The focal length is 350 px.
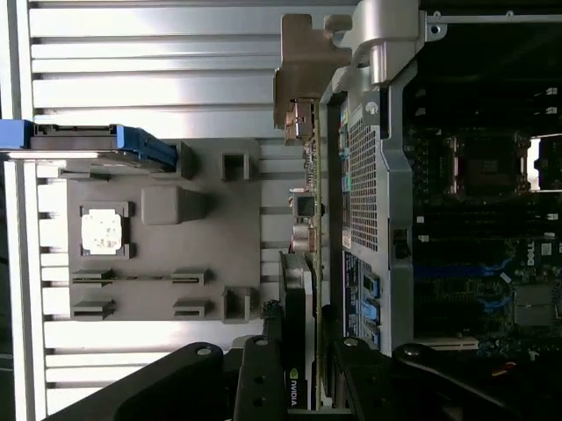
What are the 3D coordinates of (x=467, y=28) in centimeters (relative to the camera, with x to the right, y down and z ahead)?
(13.3, -13.3, 24.3)

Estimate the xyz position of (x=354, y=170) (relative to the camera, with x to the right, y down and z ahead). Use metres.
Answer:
(0.070, -0.042, 0.328)

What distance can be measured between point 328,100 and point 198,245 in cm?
21.5

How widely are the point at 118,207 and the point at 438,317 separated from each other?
1.240 feet

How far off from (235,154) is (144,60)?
0.163 meters

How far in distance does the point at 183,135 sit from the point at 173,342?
0.790 ft

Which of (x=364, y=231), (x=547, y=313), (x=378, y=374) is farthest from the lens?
(x=547, y=313)

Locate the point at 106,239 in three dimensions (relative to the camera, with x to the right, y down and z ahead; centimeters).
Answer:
(-18.9, 2.6, 37.4)

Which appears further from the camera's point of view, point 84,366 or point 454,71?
point 84,366

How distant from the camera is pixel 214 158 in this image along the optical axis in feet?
1.291

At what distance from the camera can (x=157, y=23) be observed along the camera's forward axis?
391 millimetres

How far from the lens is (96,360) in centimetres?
40.3

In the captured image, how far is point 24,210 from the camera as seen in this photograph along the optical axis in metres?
0.396

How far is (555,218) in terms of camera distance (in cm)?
37.1

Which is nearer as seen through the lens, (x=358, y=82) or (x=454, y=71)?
(x=358, y=82)

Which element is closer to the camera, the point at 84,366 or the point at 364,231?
the point at 364,231

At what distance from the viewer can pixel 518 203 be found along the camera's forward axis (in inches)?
15.18

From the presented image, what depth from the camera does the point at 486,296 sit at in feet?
1.280

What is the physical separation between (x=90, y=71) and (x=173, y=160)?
16.2cm

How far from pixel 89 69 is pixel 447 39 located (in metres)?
0.372

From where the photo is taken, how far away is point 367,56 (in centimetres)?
25.3

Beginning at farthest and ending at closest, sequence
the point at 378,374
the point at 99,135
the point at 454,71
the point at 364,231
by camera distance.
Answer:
1. the point at 454,71
2. the point at 364,231
3. the point at 99,135
4. the point at 378,374

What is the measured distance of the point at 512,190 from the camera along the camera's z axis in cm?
38.5
